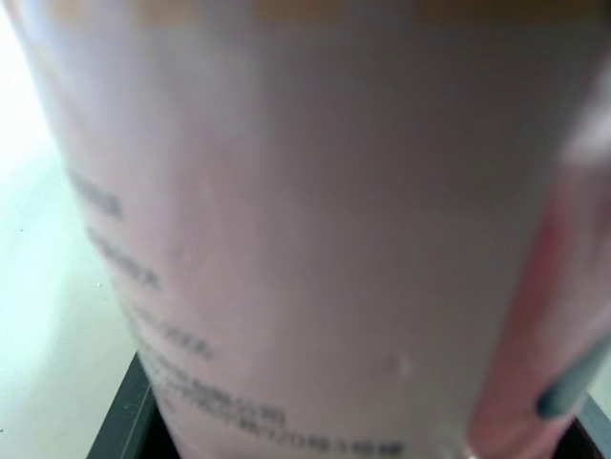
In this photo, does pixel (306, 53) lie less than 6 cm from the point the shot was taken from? No.
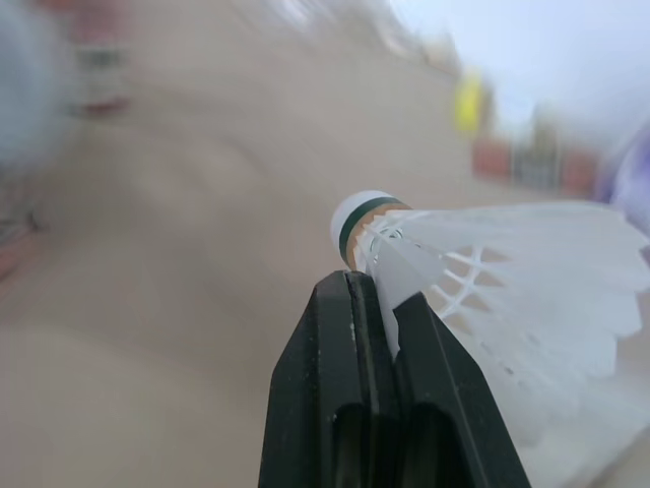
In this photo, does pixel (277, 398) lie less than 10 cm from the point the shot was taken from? Yes.
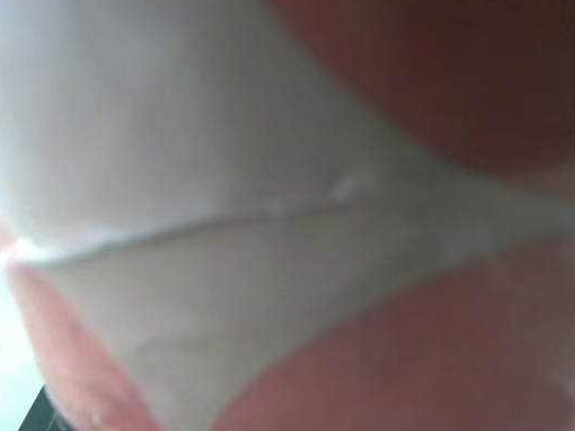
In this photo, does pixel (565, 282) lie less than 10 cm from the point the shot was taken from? Yes.
